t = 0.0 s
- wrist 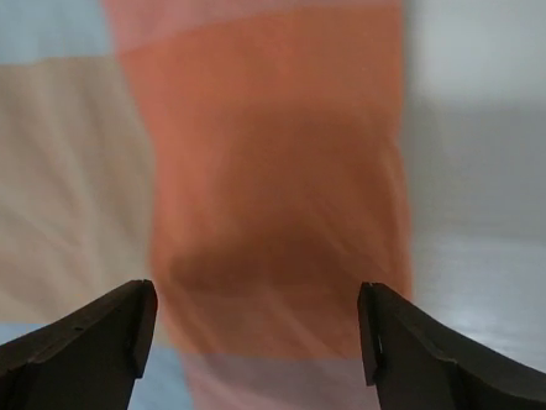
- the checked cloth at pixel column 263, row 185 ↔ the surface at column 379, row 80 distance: 51 millimetres
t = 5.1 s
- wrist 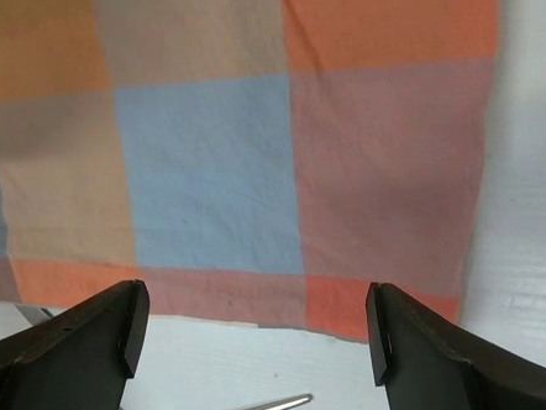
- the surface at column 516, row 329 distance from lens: 237 millimetres
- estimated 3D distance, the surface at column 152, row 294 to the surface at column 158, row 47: 142 millimetres
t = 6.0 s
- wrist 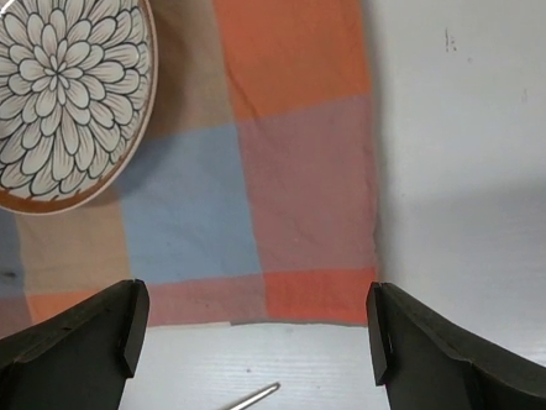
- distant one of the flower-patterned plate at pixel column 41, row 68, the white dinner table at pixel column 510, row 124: The flower-patterned plate
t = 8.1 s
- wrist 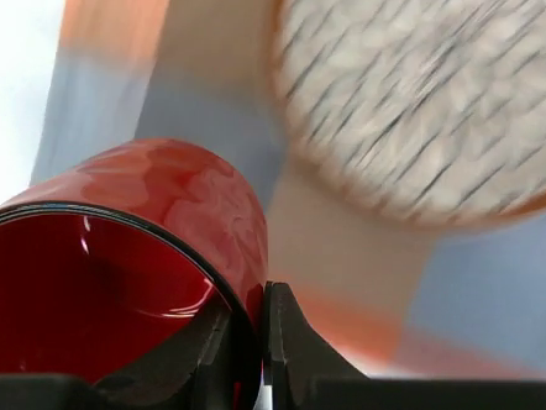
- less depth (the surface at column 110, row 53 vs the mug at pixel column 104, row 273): The mug at pixel column 104, row 273
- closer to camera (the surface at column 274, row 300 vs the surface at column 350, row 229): The surface at column 274, row 300
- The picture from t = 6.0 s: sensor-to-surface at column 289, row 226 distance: 321 millimetres
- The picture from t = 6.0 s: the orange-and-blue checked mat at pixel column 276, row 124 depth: 319 millimetres
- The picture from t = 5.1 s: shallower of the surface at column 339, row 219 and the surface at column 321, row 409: The surface at column 339, row 219
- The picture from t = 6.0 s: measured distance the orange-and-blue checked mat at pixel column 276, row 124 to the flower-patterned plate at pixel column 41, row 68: 189 millimetres
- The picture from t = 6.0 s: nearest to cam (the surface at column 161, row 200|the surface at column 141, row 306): The surface at column 141, row 306
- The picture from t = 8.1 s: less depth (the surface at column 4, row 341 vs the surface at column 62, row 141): The surface at column 4, row 341
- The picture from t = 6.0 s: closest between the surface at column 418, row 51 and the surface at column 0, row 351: The surface at column 0, row 351
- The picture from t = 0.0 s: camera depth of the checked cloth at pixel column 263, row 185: 167 millimetres
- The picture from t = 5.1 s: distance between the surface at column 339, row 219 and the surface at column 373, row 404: 118 millimetres
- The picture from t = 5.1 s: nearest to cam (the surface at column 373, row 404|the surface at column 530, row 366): The surface at column 530, row 366
